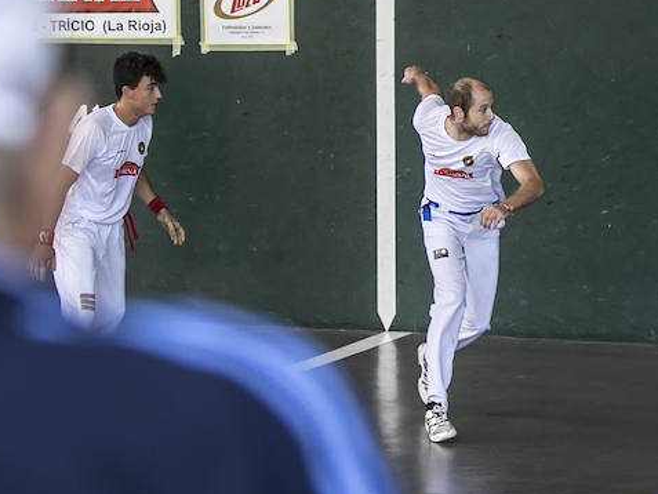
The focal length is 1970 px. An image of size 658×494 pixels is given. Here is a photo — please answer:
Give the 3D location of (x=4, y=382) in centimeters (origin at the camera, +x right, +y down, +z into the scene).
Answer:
(-18, 8, 111)

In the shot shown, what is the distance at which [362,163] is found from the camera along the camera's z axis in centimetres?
1220

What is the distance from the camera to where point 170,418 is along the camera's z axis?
3.59ft

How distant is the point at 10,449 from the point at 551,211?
10813 mm

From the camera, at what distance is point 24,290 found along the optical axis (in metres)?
1.21

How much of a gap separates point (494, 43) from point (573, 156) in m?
0.83

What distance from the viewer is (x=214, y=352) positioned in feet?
3.85

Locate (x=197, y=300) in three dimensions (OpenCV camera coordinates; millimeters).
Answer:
(-848, 345, 12887)

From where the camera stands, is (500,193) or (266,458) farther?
(500,193)

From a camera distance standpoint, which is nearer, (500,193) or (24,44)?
(24,44)

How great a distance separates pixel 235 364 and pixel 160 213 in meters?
9.33

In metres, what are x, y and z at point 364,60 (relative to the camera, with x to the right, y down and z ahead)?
(0.22, -1.15, 12.09)

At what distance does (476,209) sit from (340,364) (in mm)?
1816

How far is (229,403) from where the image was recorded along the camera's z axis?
1111 millimetres

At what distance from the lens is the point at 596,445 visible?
8967mm

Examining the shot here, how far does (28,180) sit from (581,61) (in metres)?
10.5

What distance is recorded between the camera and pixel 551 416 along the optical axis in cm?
968

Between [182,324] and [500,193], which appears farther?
[500,193]

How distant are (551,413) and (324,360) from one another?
5.49ft

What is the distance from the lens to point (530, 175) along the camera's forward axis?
9339 mm

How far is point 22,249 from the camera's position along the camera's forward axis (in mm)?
1321
